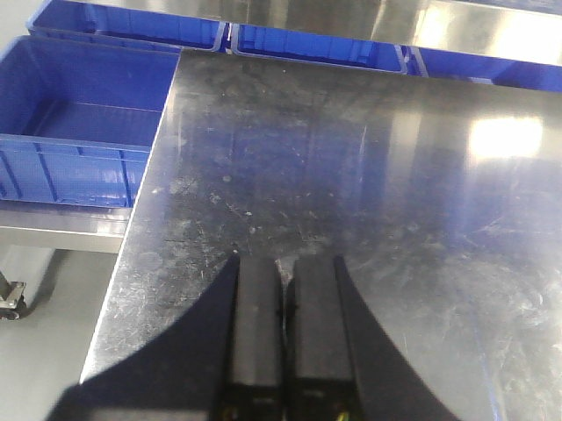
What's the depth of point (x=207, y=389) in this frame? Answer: around 2.5 in
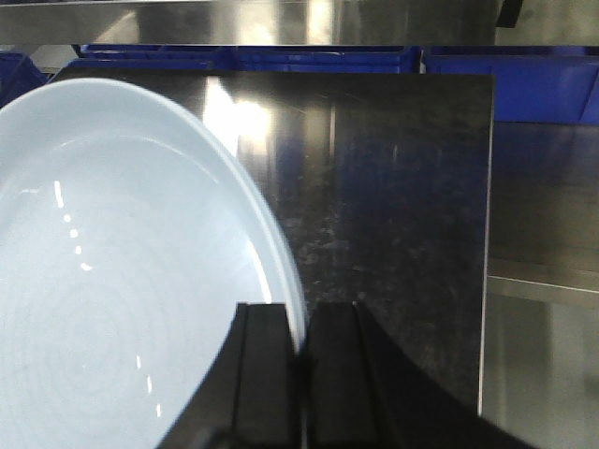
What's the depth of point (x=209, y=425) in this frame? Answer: around 2.9 in
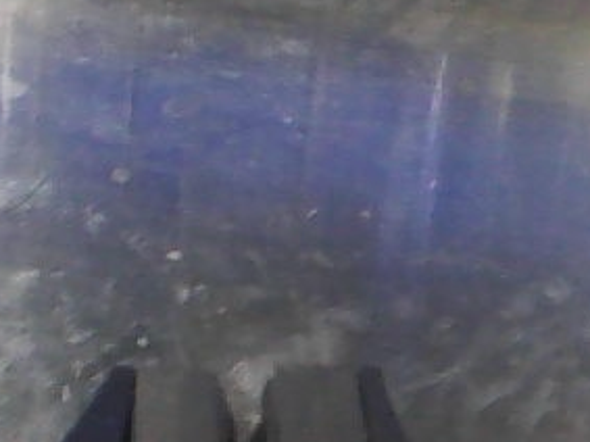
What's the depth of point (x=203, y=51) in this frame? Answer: around 17.7 in
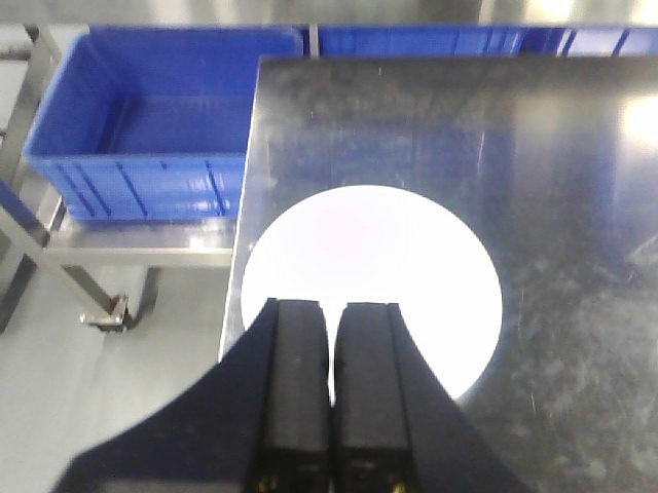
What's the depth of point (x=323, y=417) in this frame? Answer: around 3.3 in
